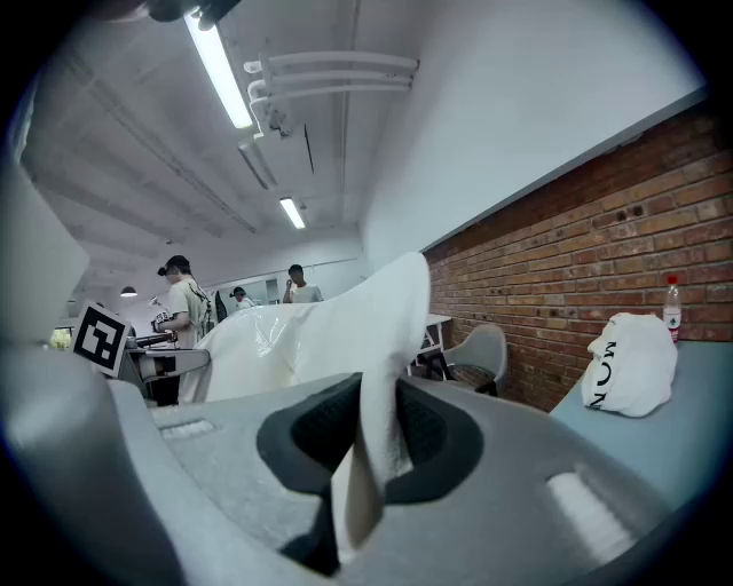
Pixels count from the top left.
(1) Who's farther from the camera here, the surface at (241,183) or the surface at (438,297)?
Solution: surface at (241,183)
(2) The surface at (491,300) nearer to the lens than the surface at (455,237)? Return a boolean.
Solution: true
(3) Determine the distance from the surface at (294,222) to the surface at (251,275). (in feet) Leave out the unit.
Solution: 6.8
